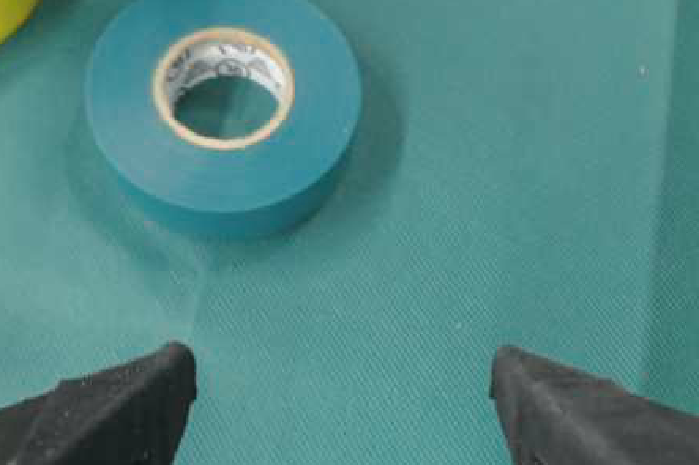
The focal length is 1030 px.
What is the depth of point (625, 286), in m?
0.277
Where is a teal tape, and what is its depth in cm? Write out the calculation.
Location: (193, 30)
Edges: (87, 106), (358, 106)
Size in pixels = 358 - 87 = 271 px
Real size ~ 7.1 cm
Distance from the camera = focal length * real size / size in pixels = 1030 * 7.1 / 271 = 27.0 cm
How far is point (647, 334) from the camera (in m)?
0.273
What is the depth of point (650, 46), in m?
0.303
